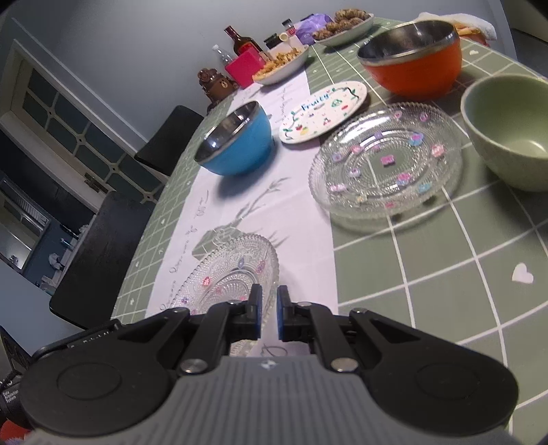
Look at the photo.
What's the distance from my viewpoint to the point at [394, 409] in cm? Reply in plain English.
Answer: I'd estimate 3.8 cm.
the point at [281, 280] further than 40 cm from cam
Reply YES or NO.
Answer: NO
Depth to the point at [201, 201], please. Measure in cm. Reply in plain English.
Answer: 43.6 cm, roughly.
What's the camera depth reading for the point at [53, 213] in cm? Reply in plain English.
Answer: 176.7 cm from the camera.
What's the length of the vector from the point at [182, 422] to the point at [201, 201] in cm? Reply in plain English.
Answer: That's roughly 42.2 cm.
